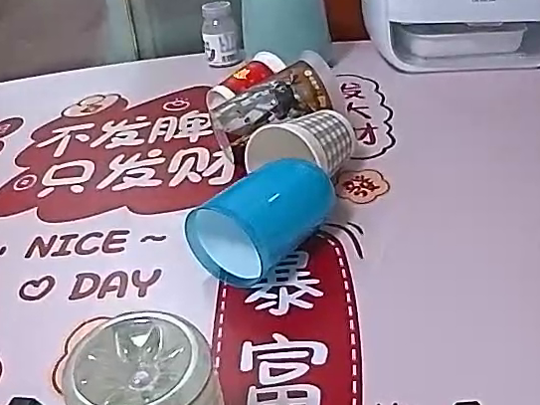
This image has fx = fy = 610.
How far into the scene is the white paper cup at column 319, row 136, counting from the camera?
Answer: ~493 mm
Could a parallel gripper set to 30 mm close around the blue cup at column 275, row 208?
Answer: no
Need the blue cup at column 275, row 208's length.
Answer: ~113 mm
